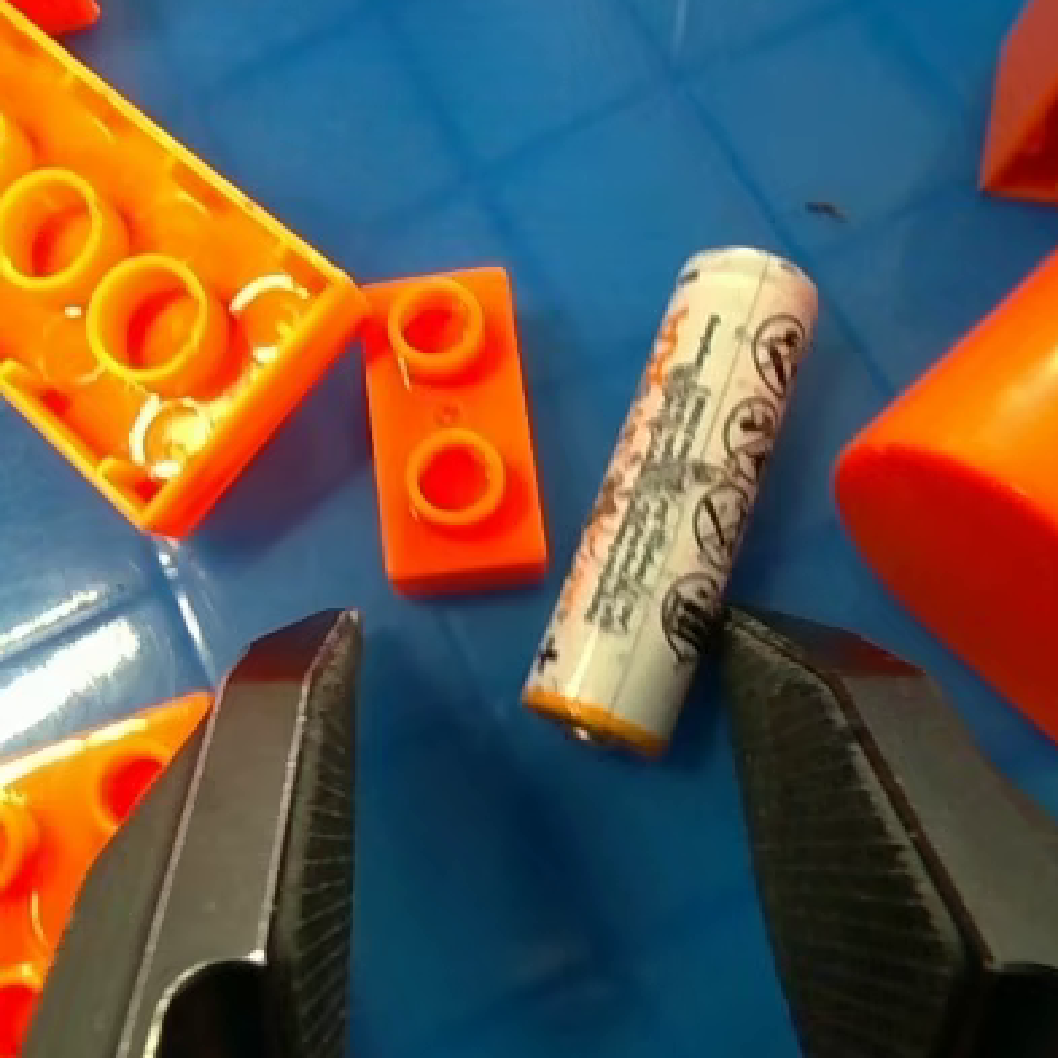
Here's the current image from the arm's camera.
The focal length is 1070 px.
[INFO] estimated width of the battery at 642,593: 1.4 centimeters
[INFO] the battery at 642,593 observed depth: 10.1 centimeters
